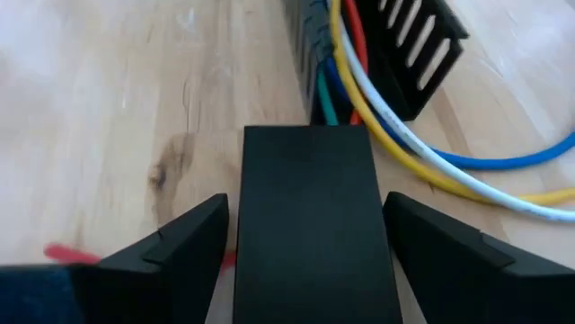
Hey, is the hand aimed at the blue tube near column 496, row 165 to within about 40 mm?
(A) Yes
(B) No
(B)

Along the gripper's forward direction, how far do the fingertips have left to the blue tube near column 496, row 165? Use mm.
17 mm.

